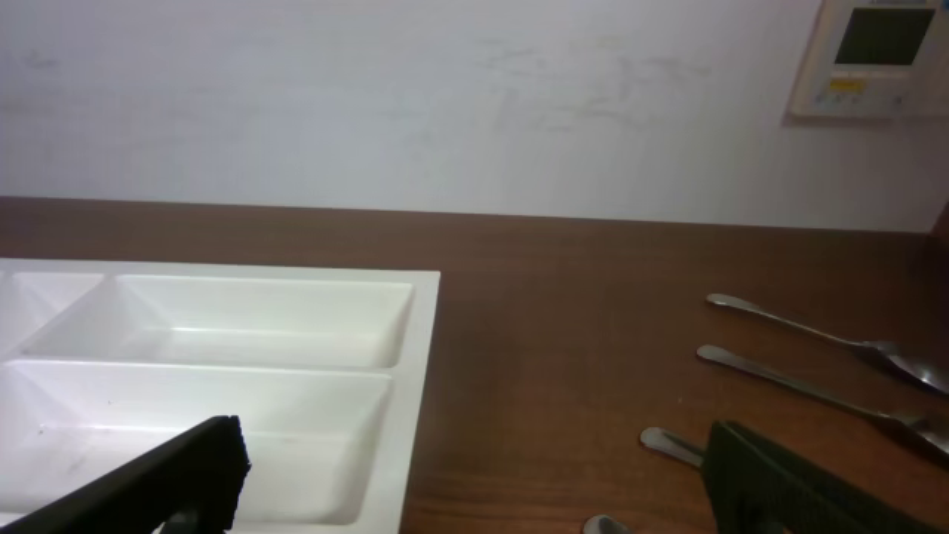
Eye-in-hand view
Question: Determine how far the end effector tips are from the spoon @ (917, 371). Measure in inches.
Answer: 18 inches.

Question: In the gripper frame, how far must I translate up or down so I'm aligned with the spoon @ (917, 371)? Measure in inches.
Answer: Down: 6 inches.

